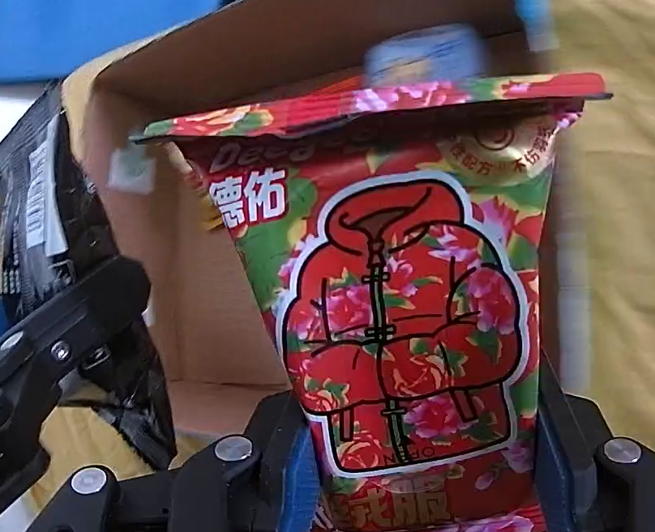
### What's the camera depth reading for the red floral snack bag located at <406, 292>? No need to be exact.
86 mm

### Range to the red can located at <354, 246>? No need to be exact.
no red can in this image

